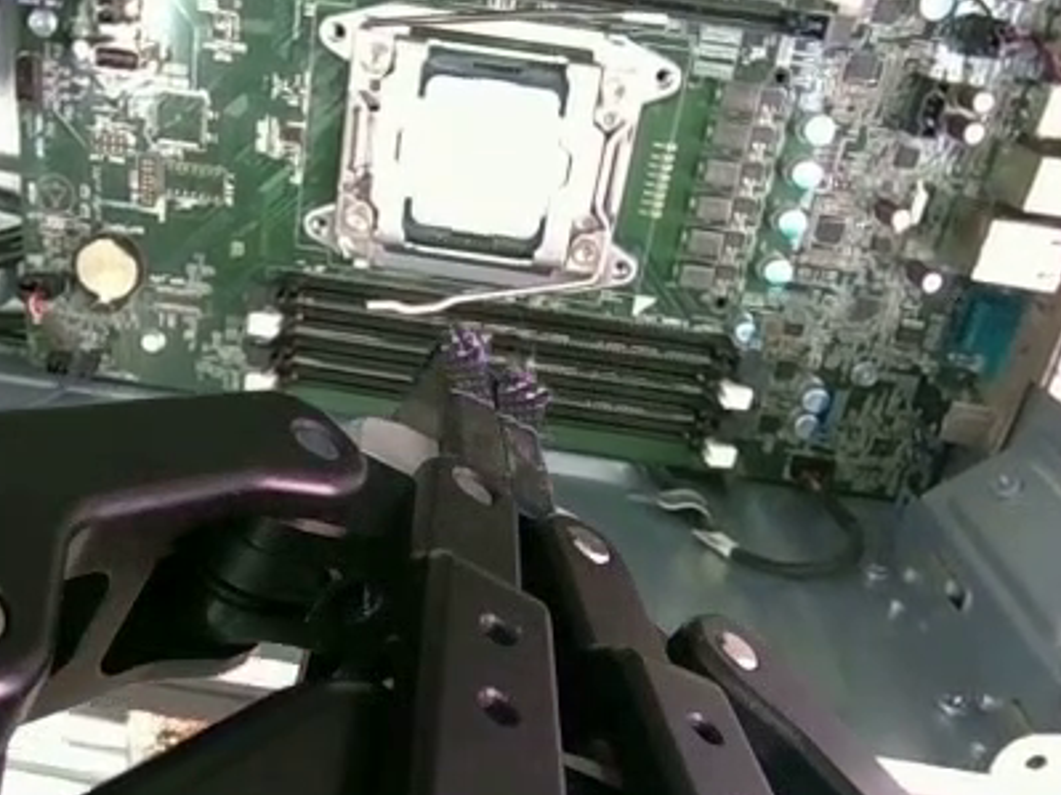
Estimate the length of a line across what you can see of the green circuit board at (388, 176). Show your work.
Physical span ~ 28.7 cm
Edges: (25, 176), (987, 176)
Apparent span = 987 - 25 = 962 px
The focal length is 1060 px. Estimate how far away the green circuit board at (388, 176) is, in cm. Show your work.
Distance from the camera = focal length * physical span / apparent span = 1060 * 28.7 / 962 = 31.6 cm
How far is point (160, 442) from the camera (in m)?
0.10
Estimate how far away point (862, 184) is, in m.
0.30
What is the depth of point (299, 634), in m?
0.11
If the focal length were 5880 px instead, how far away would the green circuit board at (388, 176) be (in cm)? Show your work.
Distance from the camera = focal length * physical span / apparent span = 5880 * 28.7 / 962 = 175.4 cm
